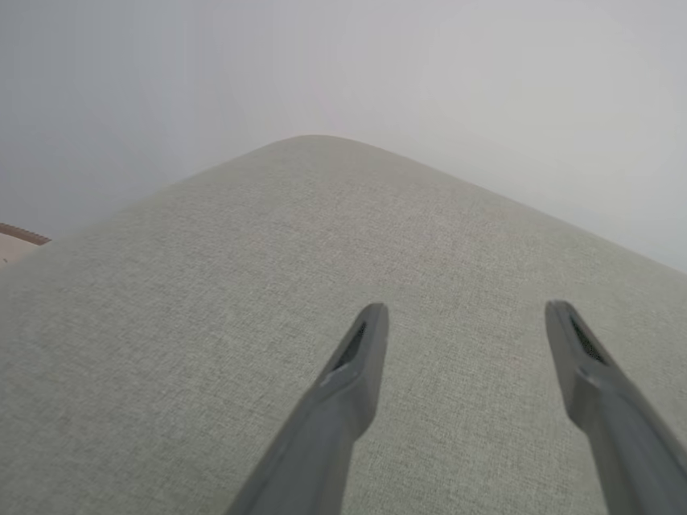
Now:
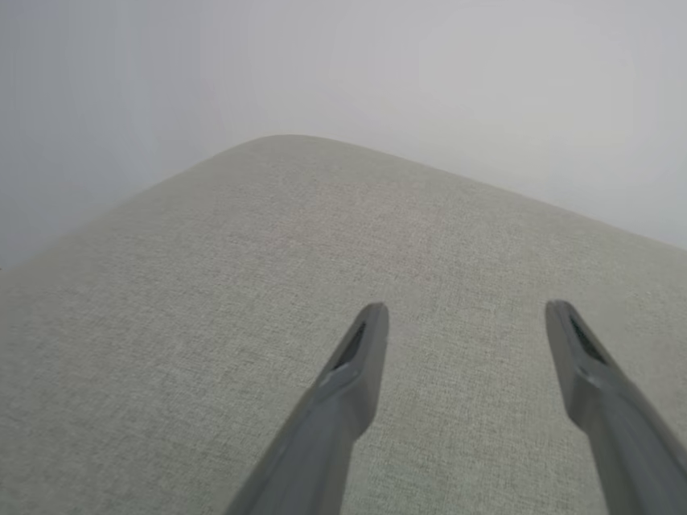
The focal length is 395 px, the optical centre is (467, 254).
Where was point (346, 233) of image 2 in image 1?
[378, 231]
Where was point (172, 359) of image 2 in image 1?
[224, 327]
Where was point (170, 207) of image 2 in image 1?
[221, 193]
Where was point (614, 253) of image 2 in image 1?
[623, 272]
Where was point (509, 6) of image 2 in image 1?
[542, 33]
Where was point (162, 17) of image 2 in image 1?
[216, 16]
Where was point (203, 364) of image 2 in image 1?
[250, 333]
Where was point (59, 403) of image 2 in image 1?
[123, 355]
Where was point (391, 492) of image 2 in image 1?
[412, 461]
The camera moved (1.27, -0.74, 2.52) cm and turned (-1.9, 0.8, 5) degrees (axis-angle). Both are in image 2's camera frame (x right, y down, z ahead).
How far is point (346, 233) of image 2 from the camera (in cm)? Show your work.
Match in image 1: (378, 231)
Lens distortion: small
Without the rotation = (378, 231) rotated by (1.9, -0.8, -5) degrees = (370, 226)
Disparity in x = 370 − 346 = 24 px
Pixels from centre = 370 − 467 = -97 px
Depth = (focal length × move right − pixels from centre × move ahead) / disparity = (395 × 1.27 − (-97) × 2.52) / 24 = (501.65 − (-244.44)) / 24 = 746.09 / 24 = 31.1 cm
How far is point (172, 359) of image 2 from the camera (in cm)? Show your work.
Match in image 1: (224, 327)
Lens distortion: small
Without the rotation = (224, 327) rotated by (1.9, -0.8, -5) degrees = (225, 335)
Disparity in x = 225 − 172 = 53 px
Pixels from centre = 225 − 467 = -242 px
Depth = (focal length × move right − pixels from centre × move ahead) / disparity = (395 × 1.27 − (-242) × 2.52) / 53 = (501.65 − (-609.84)) / 53 = 1111.49 / 53 = 21.0 cm
